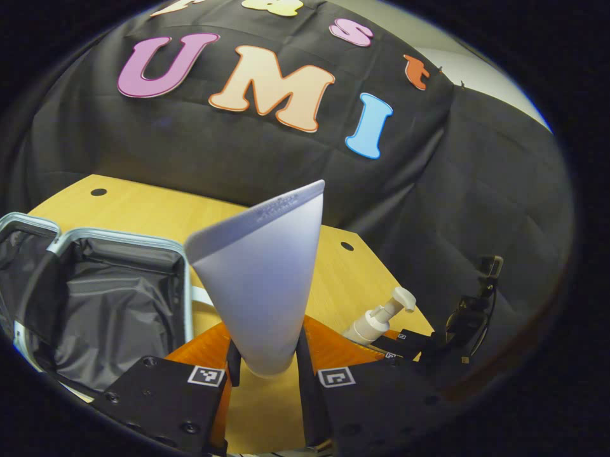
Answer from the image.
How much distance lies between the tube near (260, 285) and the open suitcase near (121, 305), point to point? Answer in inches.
11.1 inches
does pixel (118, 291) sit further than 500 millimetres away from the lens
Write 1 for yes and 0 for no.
0
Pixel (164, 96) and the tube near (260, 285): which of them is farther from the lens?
Pixel (164, 96)
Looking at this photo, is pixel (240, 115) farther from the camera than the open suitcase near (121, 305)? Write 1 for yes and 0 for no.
1
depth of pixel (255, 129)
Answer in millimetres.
511 millimetres
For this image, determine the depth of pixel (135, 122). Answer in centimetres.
36.0 centimetres
